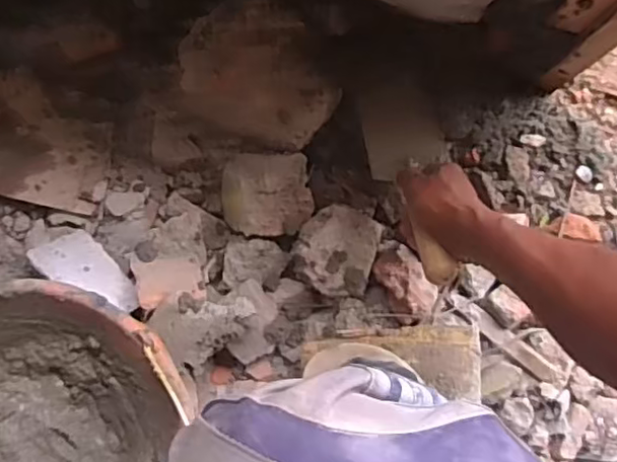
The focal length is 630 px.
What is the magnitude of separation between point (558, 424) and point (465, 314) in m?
0.170

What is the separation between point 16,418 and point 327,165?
45.7 cm

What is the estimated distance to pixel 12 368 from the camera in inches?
27.43

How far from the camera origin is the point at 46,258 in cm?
73.6

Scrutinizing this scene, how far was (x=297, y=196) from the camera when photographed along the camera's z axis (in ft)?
2.510

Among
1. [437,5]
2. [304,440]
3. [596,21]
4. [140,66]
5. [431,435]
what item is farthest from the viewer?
[140,66]

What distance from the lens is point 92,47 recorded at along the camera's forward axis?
2.452 feet

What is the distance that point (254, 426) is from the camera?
287mm

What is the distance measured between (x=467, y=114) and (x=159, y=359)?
0.464m

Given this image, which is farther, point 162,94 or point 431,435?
point 162,94

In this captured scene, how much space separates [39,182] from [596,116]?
71.5cm

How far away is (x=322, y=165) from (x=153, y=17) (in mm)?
273

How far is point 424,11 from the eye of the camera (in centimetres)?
73.5

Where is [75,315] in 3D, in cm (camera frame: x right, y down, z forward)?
(-24.2, 8.8, 65.5)

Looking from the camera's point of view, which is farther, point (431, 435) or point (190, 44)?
point (190, 44)

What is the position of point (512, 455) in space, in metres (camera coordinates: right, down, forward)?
(0.112, 0.123, 0.346)

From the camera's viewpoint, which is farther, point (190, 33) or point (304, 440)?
point (190, 33)

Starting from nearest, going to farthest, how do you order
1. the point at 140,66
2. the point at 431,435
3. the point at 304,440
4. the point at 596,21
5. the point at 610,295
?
the point at 304,440
the point at 431,435
the point at 610,295
the point at 596,21
the point at 140,66

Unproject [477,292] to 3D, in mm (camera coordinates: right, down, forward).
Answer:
(200, 73, 745)

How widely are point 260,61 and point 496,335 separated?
1.395 ft

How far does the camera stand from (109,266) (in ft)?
2.462

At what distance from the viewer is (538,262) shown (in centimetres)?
49.6

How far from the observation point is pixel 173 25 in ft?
2.527
